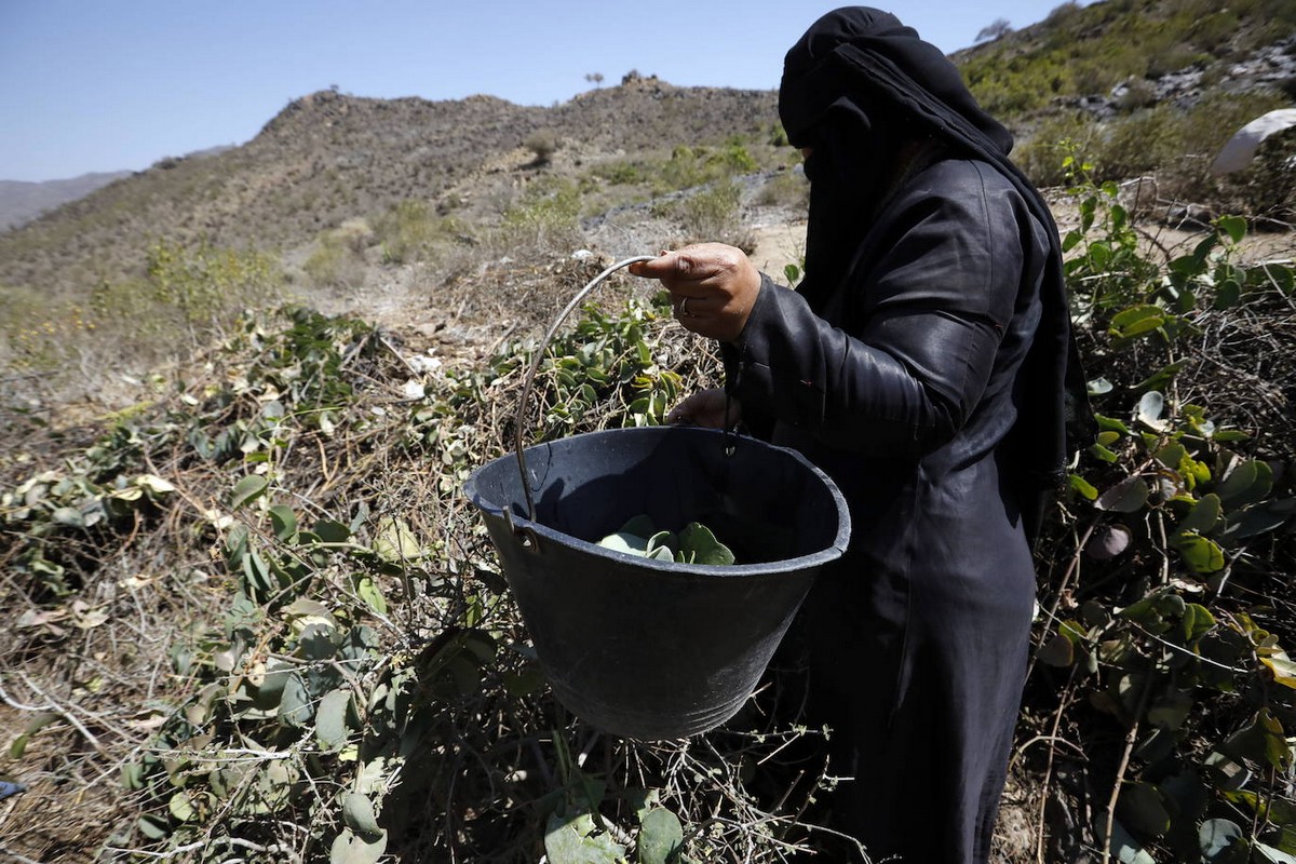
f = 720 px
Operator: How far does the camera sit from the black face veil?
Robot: 85.3 cm
